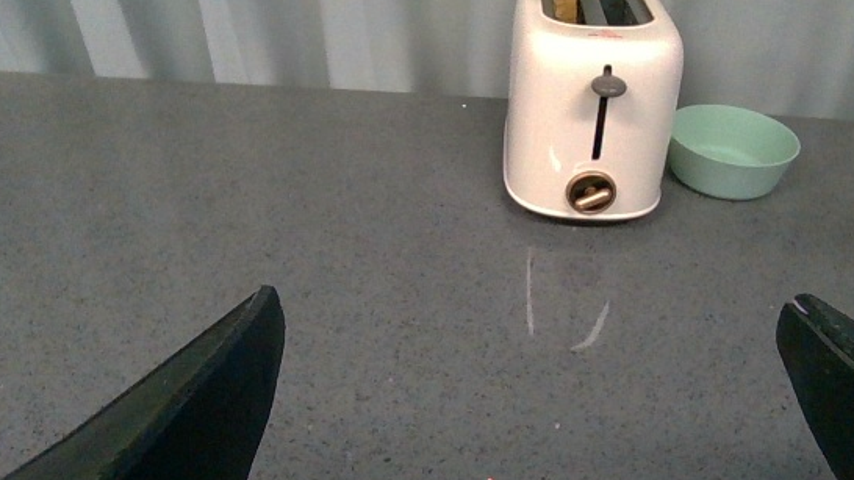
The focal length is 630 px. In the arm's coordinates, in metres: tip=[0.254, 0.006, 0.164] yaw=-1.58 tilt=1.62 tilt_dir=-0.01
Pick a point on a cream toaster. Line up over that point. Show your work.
Cream toaster: at (593, 83)
Spot straight below the gripper: below the picture
Offset right in the picture ≈ 0.081 m
Offset up in the picture ≈ 0.340 m
Picture right, in the arm's axes = (cos(yaw), sin(yaw)) = (cos(-1.58), sin(-1.58)) = (-0.009, -1.000)
Picture up, in the arm's axes = (-sin(yaw), cos(yaw)) = (1.000, -0.009)
Move = offset right × picture right + offset up × picture up = 0.081 × (-0.009, -1.000) + 0.340 × (1.000, -0.009) = (0.339, -0.084) m
Target = tip + move = (0.254, 0.006) + (0.339, -0.084) = (0.593, -0.078) m
Length of the move = √(0.339² + (-0.084)²) = 0.349 m
Lined up already (within 0.02 m)? 0.349 ≥ 0.02, so no
